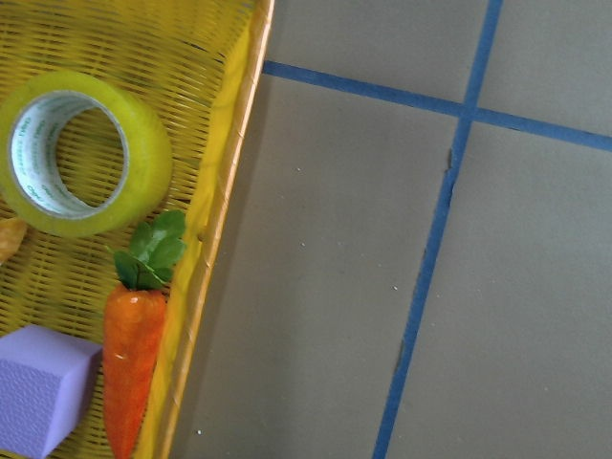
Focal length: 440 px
> I need the actual distance from point (470, 107) to the bright yellow woven tray near (227, 183), not the on-screen one. Report lengths in inches.
7.5 inches.
> Say whether the bright yellow woven tray near (227, 183) is located less than 4.7 inches from the camera that shot this. Reply YES or NO.
NO.
> Say how far point (37, 380) is from point (16, 240). Report lengths in inches.
4.2 inches.
> At what distance from the camera does point (470, 107) appear (inches)?
13.0 inches.
> Check which of point (37, 380) and point (98, 254) is farther from the camera.
Point (98, 254).
